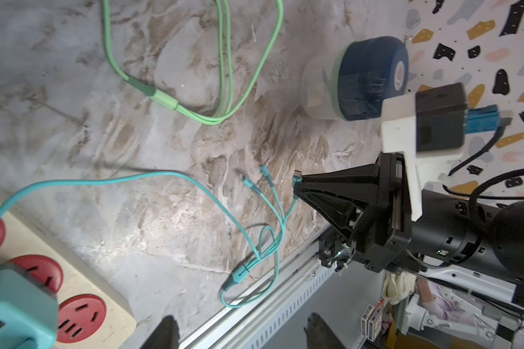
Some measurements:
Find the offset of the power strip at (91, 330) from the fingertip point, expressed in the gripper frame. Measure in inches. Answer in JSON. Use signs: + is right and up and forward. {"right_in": -4.7, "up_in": -3.2, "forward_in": 2.1}
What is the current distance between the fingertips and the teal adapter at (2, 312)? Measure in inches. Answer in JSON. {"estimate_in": 4.6}
